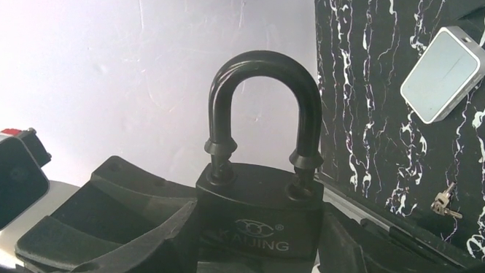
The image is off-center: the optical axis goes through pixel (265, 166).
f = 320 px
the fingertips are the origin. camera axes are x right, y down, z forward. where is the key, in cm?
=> (26.1, 3.5, 29.0)
